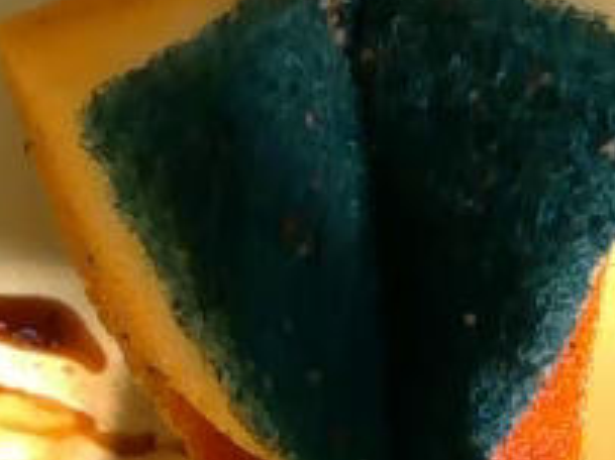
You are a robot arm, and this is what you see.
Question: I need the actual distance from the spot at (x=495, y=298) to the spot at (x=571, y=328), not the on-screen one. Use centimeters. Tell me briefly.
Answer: The distance separating the spot at (x=495, y=298) and the spot at (x=571, y=328) is roughly 0.9 cm.

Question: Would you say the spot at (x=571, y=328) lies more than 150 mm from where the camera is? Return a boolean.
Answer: false

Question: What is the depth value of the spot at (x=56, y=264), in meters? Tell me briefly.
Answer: The camera is separated from the spot at (x=56, y=264) by 0.110 m.

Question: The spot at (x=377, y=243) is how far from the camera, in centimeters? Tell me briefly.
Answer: The spot at (x=377, y=243) appears at a camera distance of 7.0 cm.

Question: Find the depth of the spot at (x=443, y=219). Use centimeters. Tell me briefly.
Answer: The spot at (x=443, y=219) lies at roughly 6.9 cm from the camera.

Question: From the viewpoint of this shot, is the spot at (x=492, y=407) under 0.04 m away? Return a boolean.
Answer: false

